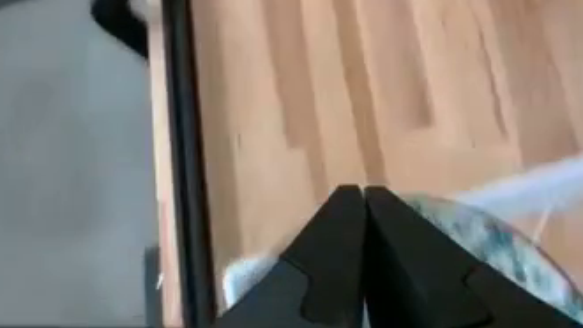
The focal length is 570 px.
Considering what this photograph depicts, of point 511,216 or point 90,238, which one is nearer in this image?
point 511,216

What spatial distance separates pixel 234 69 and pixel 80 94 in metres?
1.204

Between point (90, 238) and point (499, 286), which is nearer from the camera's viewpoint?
point (499, 286)

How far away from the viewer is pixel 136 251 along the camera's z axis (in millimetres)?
1403

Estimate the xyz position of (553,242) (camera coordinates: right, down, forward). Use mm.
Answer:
(175, 52, 377)

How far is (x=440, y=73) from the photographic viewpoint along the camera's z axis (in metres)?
0.423

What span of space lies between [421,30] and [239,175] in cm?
18.2

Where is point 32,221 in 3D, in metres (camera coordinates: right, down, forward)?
(-0.666, 0.145, 1.520)

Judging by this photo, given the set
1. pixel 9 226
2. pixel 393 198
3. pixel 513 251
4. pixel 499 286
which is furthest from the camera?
pixel 9 226

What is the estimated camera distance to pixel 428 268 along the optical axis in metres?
0.073

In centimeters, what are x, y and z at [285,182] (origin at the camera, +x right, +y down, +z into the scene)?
(-0.4, 1.4, 44.4)

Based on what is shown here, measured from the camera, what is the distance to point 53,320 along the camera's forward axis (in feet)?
4.717

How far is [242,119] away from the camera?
0.465 meters

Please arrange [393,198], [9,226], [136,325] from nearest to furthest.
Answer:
1. [393,198]
2. [136,325]
3. [9,226]

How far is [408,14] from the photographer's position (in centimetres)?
44.0

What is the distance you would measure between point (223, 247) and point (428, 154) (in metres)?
0.171

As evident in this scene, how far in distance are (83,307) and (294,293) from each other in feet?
4.843

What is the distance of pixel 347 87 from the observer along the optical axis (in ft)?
1.455

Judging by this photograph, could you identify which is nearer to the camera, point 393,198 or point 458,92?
point 393,198

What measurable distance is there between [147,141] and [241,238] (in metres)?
1.070

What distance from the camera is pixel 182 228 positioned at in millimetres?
452

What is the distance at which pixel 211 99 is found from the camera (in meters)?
0.478

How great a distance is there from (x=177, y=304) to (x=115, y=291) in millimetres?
1031
